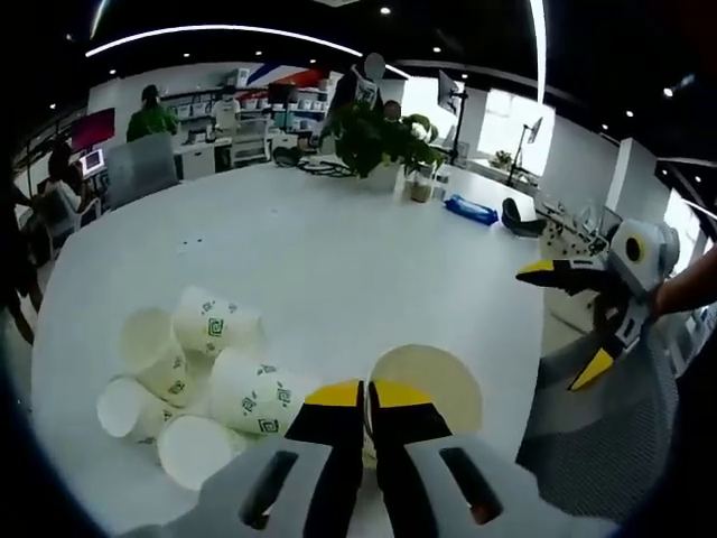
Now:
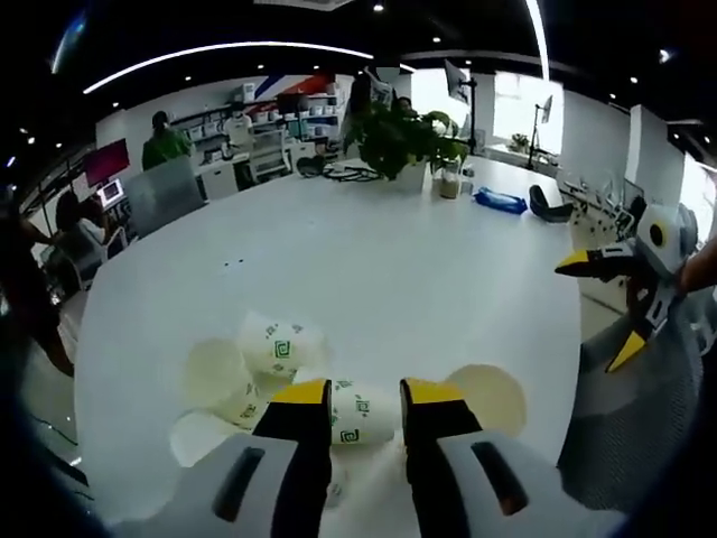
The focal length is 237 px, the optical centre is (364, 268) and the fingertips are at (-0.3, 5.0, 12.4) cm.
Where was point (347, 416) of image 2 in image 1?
[266, 403]
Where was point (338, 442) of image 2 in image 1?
[258, 431]
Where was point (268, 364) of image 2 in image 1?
[201, 342]
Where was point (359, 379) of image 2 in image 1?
[286, 366]
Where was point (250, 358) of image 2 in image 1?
[185, 334]
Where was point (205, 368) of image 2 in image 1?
[138, 335]
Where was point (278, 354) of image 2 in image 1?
[211, 332]
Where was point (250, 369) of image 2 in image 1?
[182, 344]
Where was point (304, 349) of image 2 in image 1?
[235, 329]
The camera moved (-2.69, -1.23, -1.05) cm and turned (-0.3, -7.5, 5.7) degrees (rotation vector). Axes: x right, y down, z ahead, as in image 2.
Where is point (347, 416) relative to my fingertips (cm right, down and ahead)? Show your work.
Match in image 1: (266, 403)
Lens distortion: too large to triangulate
Depth ≈ 15.2 cm
Right of the camera ≈ -1.2 cm
Down from the camera ≈ 11.0 cm
Offset = (right, down, depth) - fingertips = (-1.2, 11.0, 15.2) - (-0.3, 5.0, 12.4) = (-0.9, 6.0, 2.8) cm
If I closed now, would that point be between the fingertips? no
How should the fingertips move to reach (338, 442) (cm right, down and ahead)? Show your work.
Match in image 1: (258, 431)
Lens distortion: too large to triangulate
Depth ≈ 15.0 cm
Right of the camera ≈ -2.0 cm
Down from the camera ≈ 13.7 cm
Offset = (right, down, depth) - fingertips = (-2.0, 13.7, 15.0) - (-0.3, 5.0, 12.4) = (-1.7, 8.7, 2.6) cm
If I closed now, would that point be between the fingertips? no
